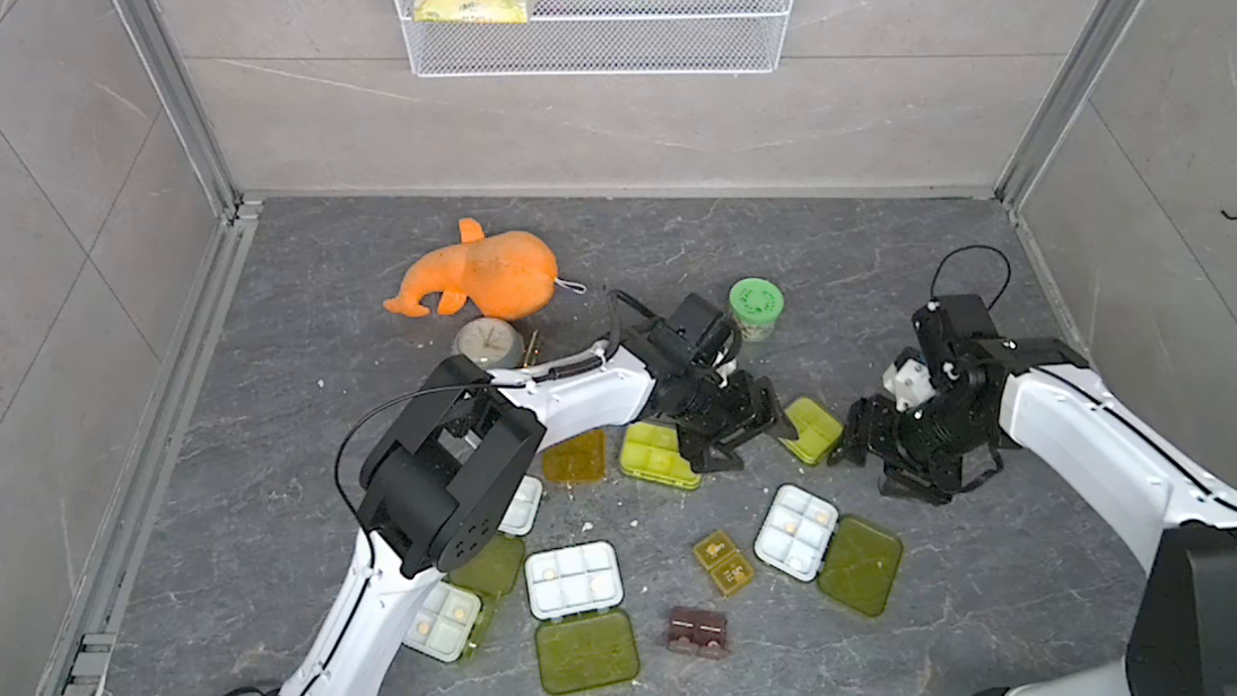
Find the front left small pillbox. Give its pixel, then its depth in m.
(446, 619), 0.837 m
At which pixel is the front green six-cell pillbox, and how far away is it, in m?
(585, 636), 0.837 m
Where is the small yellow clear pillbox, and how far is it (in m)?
(716, 551), 0.874 m
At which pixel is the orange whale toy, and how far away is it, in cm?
(508, 275), 103.7 cm
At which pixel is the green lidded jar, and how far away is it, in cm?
(755, 305), 104.0 cm
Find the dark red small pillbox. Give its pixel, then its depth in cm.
(691, 634), 83.2 cm
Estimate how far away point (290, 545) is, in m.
0.901
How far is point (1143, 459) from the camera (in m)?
0.517
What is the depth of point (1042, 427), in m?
0.589
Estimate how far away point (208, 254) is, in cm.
123.5
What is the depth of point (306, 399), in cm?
101.7
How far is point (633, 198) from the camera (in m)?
1.227
